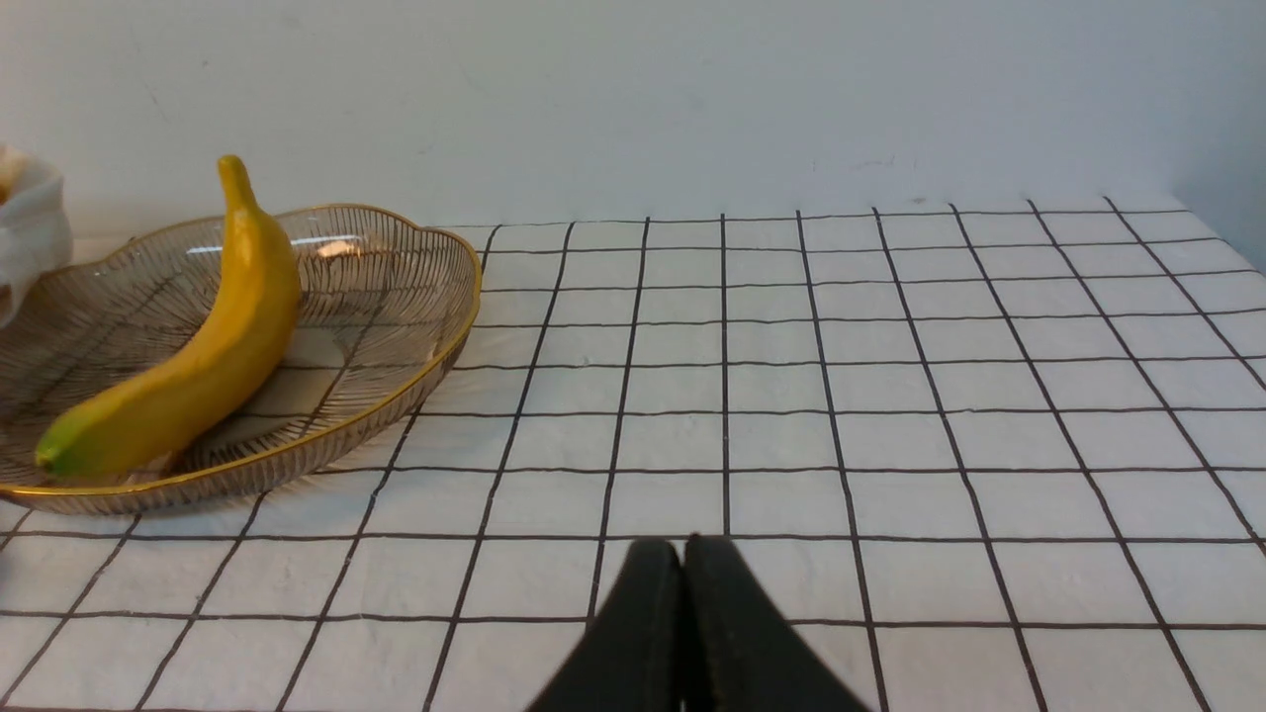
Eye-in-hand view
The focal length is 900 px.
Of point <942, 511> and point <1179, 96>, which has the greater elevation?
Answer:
Point <1179, 96>
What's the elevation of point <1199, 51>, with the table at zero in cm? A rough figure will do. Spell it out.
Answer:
Nine centimetres
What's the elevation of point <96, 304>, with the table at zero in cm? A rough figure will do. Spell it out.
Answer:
Two centimetres
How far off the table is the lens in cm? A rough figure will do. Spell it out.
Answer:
Twenty-five centimetres
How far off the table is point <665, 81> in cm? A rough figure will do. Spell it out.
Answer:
Nine centimetres
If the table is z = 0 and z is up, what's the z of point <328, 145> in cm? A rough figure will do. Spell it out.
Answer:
Five centimetres
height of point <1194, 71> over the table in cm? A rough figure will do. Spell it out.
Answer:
Eight centimetres
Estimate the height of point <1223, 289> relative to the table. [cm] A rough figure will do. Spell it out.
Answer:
Zero centimetres
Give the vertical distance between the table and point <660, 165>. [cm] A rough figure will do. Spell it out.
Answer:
Three centimetres
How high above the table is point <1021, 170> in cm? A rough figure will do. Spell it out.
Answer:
Two centimetres
